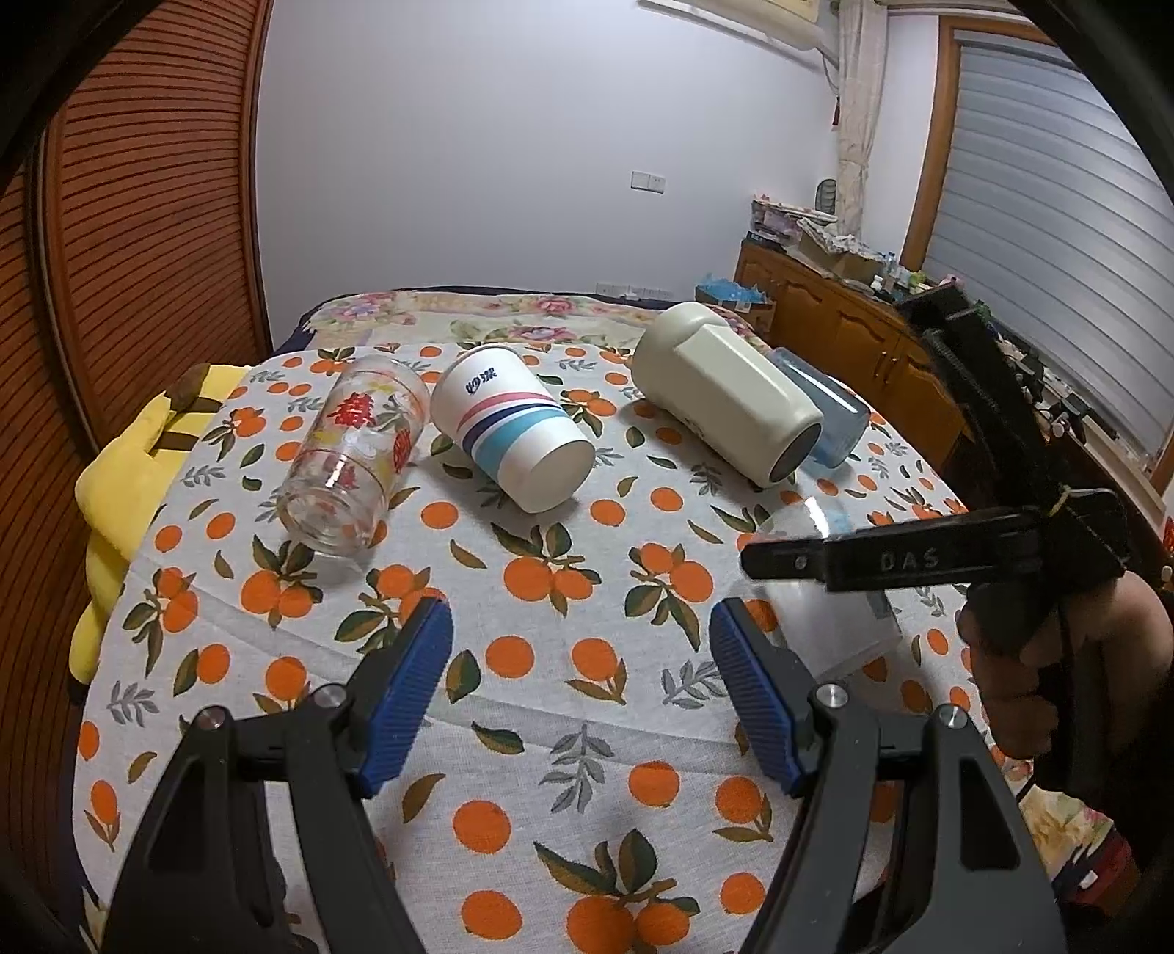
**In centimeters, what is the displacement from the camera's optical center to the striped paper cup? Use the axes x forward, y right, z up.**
23.3, -4.8, 4.3

